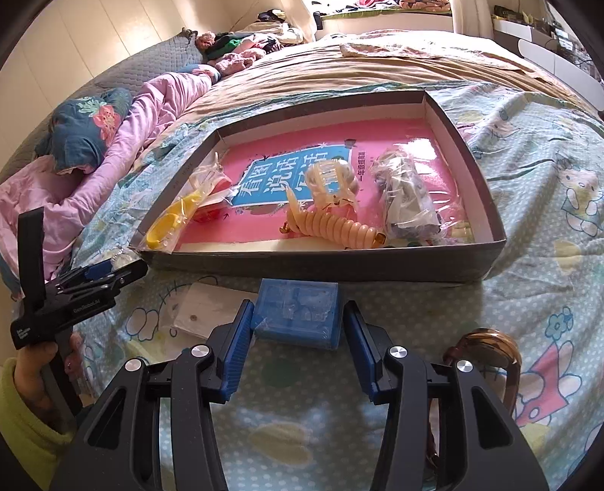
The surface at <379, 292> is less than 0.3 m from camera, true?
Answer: Yep.
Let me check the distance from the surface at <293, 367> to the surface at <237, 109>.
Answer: roughly 0.549 m
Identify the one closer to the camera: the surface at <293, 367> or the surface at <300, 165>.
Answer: Pretty sure it's the surface at <293, 367>.
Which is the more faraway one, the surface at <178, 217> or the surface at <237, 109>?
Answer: My answer is the surface at <237, 109>.
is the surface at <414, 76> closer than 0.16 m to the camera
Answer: Nope.
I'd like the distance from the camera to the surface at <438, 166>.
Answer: It's roughly 0.175 m from the lens.
